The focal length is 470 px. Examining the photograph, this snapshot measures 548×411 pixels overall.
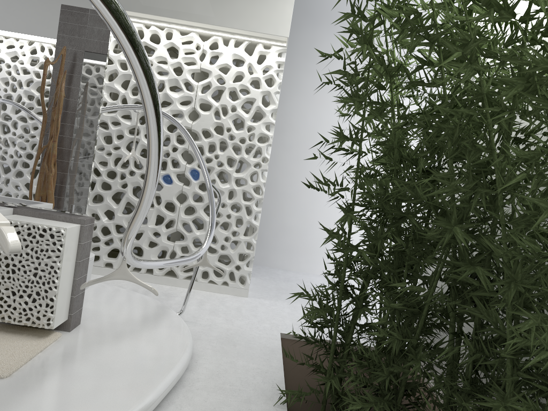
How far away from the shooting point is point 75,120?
3.55 metres

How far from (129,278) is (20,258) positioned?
42.6 inches

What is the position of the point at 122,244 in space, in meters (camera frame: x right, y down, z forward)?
(-0.81, 0.21, 2.53)

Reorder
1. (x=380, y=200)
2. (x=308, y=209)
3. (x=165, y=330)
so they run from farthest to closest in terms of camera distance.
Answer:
(x=308, y=209) → (x=165, y=330) → (x=380, y=200)

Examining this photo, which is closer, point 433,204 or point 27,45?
point 433,204

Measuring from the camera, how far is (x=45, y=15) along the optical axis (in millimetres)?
3503

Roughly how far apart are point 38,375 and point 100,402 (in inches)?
18.9

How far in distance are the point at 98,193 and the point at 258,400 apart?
3.63 m

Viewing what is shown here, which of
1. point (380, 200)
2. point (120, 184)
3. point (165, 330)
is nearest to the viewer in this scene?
point (380, 200)

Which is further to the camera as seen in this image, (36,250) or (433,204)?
(36,250)

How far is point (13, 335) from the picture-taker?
326cm

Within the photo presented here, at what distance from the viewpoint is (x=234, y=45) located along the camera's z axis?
6.06 meters

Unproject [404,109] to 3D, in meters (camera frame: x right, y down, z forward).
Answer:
(1.01, -0.74, 3.66)

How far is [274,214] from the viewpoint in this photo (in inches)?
320

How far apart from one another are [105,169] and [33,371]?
3365mm

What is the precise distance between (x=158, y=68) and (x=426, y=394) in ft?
15.0

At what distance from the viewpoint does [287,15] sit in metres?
5.34

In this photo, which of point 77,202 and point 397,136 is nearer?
point 397,136

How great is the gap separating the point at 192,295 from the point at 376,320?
88.6 inches

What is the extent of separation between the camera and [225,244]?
5879 mm

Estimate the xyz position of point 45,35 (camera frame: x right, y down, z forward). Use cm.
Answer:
(-169, -126, 351)

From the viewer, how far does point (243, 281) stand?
20.0ft

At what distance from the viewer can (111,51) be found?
5756 mm
